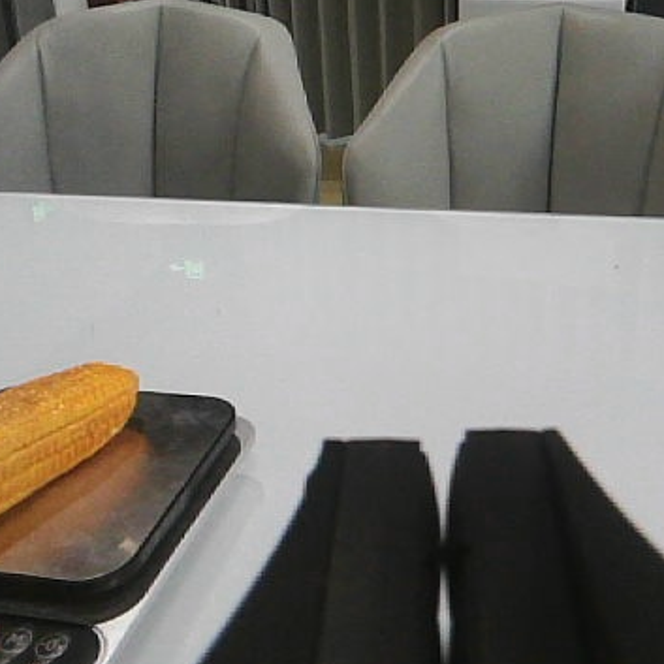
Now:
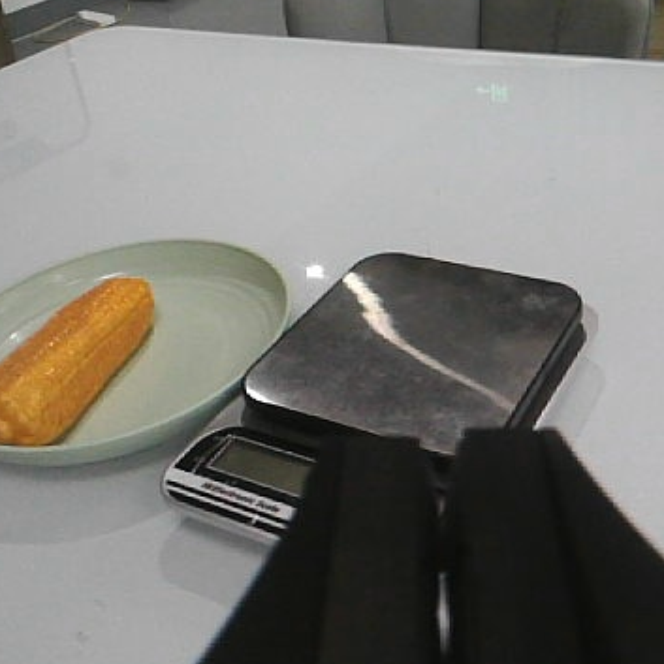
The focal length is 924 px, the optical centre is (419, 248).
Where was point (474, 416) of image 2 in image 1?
[111, 538]
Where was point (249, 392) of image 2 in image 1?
out of view
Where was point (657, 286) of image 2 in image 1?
[319, 400]
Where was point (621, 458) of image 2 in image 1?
hidden
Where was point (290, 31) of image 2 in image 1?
out of view
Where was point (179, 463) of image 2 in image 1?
out of view
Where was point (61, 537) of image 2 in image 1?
out of view
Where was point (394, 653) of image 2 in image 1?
on the gripper
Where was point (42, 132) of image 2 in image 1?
out of view
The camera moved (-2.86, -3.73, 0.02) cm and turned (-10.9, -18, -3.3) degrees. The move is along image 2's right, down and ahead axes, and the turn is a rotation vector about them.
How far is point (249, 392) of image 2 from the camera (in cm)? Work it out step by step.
Same point in image 1: out of view, so can't triangulate
Depth ≈ 44.1 cm
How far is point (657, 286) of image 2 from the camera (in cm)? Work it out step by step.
Same point in image 1: (319, 400)
Lens distortion: small
With the camera's turn undone = (319, 400) rotated by (10.9, 18, 3.3) degrees = (609, 225)
Shift in y = 225 − 286 = -61 px
Pixels from centre = 225 − 248 = -23 px
Depth = (focal length × move down − pixels from centre × move ahead) ÷ shift = (924 × (-3.73) − (-23) × 0.02) ÷ (-61) = (-3446.52 − (-0.46)) ÷ (-61) = -3446.06 ÷ (-61) = 56.5 cm
